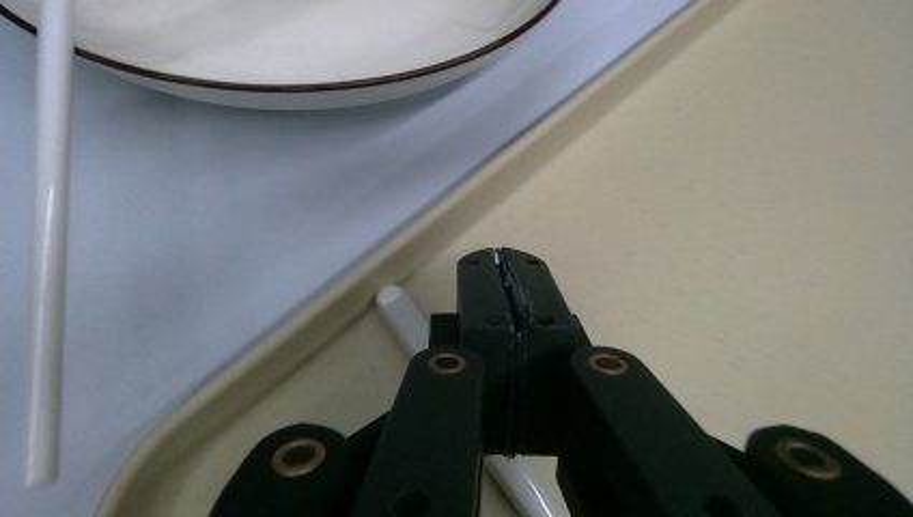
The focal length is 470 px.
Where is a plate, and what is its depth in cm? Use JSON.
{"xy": [276, 54], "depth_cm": 13.7}
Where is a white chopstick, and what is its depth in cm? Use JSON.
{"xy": [54, 24], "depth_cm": 9.5}
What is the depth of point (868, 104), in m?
0.171
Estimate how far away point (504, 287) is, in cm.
8.7
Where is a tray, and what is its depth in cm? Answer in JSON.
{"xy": [724, 248], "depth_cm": 14.0}
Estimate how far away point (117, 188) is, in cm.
12.6
